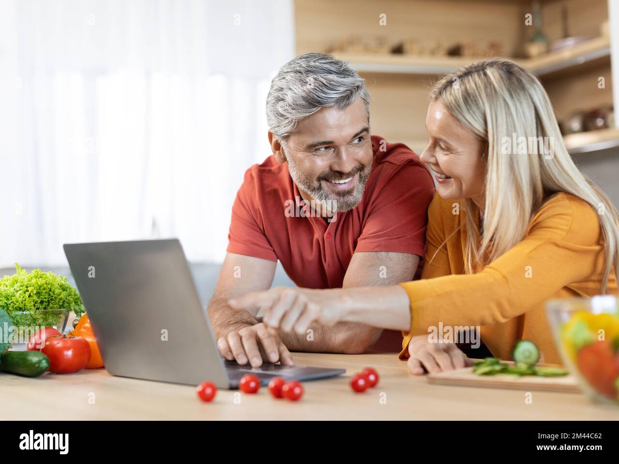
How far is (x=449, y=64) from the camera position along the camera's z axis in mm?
3378

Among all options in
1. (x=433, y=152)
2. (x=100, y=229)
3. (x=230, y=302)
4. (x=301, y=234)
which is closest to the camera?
(x=230, y=302)

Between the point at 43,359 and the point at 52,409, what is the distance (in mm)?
271

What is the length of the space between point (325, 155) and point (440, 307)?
70 centimetres

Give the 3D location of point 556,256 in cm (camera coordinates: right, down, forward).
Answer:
(41, 4, 121)

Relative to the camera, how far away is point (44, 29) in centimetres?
280

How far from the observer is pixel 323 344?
1.52m

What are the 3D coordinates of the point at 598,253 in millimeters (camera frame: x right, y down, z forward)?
(510, 37, 1279)

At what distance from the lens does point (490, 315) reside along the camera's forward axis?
44.6 inches

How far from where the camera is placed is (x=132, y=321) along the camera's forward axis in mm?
1119

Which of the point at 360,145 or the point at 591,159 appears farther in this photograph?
the point at 591,159

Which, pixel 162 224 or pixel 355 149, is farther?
pixel 162 224

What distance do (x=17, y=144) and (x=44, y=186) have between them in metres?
0.18

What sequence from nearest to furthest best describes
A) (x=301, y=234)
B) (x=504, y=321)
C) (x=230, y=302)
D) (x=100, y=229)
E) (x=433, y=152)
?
(x=230, y=302), (x=504, y=321), (x=433, y=152), (x=301, y=234), (x=100, y=229)

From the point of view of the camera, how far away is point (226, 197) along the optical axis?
3079 mm

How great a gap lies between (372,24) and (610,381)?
115 inches

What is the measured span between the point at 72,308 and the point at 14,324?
0.44 feet

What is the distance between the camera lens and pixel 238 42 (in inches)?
124

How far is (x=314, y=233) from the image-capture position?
182 centimetres

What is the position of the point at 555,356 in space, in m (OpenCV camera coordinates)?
(0.47, 0.24, 1.38)

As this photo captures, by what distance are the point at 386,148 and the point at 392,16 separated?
6.04ft

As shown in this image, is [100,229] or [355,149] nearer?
[355,149]

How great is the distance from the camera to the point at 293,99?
5.53ft
